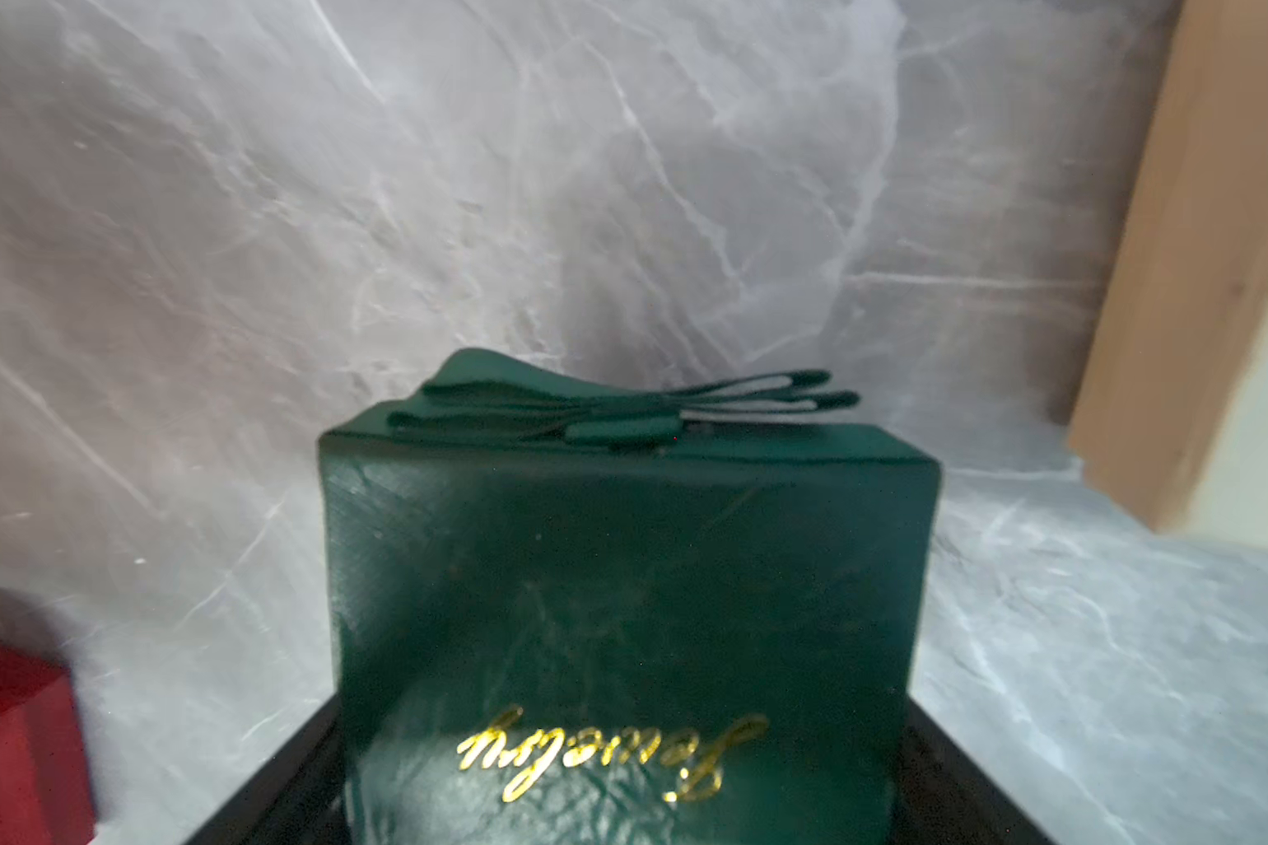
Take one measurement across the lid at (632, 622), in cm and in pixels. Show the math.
Actual size ≈ 8.0 cm
Edge pixels: (331, 622), (918, 622)
Apparent size = 918 − 331 = 587 px
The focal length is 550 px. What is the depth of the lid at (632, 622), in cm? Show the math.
Depth = focal length × actual size / apparent size = 550 × 8.0 / 587 = 7.5 cm
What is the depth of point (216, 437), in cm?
16.6
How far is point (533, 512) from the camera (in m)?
0.07
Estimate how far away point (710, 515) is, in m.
0.07
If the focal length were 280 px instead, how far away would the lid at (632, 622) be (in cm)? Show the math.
Depth = focal length × actual size / apparent size = 280 × 8.0 / 587 = 3.8 cm
